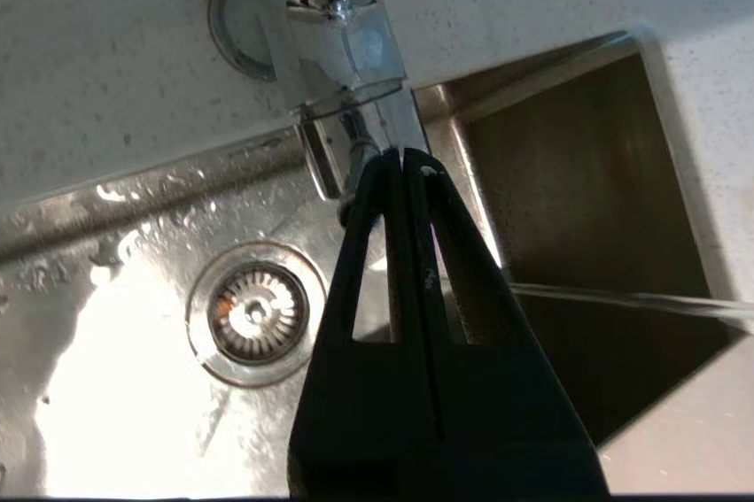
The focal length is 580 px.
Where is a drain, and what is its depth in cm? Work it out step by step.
Pixel: (254, 310)
Edge pixels: (234, 384), (272, 243)
Size in pixels = √((272 - 234)² + (384 - 243)²) = 146 px
Real size ≈ 11.9 cm
Distance = focal length × real size / size in pixels = 580 × 11.9 / 146 = 47.3 cm
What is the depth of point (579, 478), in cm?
7.0
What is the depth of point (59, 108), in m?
0.236
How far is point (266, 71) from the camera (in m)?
0.269
